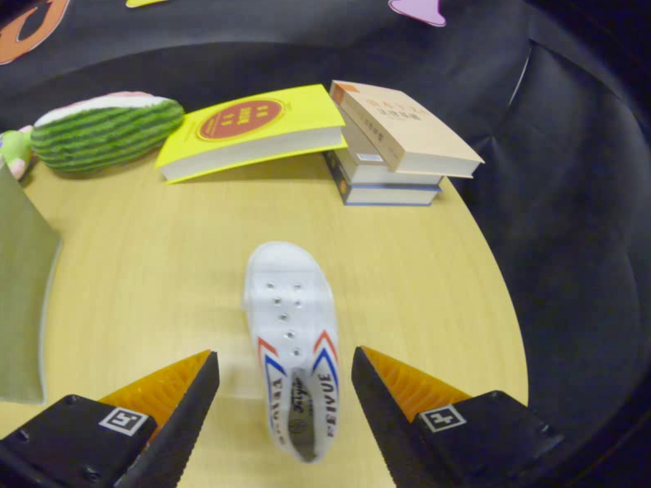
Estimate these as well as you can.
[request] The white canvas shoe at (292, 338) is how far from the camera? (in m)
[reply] 0.201 m
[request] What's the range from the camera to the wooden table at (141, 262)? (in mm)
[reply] 249 mm
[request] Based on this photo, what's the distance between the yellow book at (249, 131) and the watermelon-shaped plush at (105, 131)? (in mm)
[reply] 223 mm
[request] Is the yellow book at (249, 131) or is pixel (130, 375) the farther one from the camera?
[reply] the yellow book at (249, 131)
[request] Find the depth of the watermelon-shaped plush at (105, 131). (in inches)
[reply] 9.8 in
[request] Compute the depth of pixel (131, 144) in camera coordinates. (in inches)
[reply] 11.6 in
